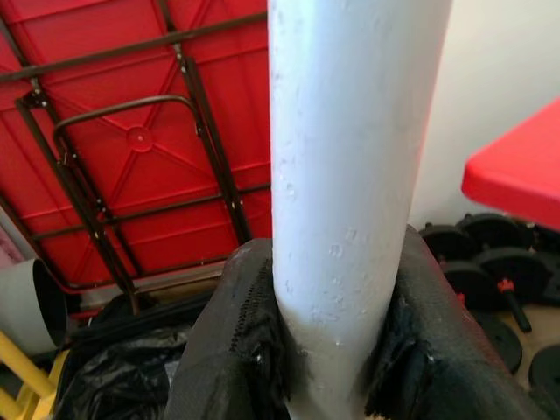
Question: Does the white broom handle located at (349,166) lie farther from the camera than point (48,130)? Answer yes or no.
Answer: no

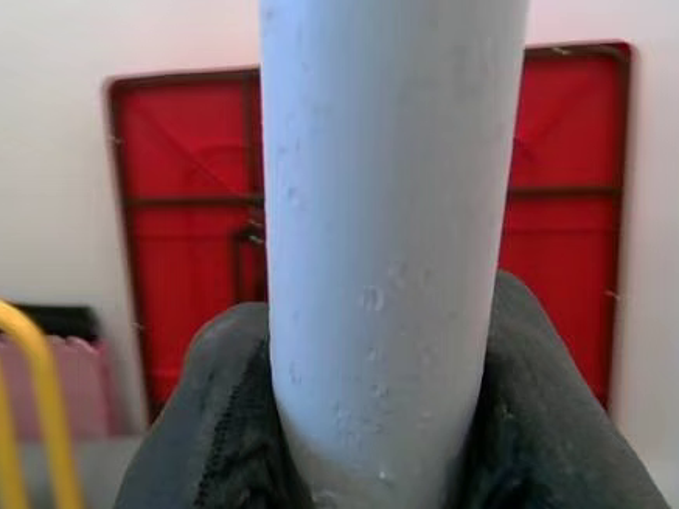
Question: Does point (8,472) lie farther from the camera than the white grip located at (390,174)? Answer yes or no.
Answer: yes

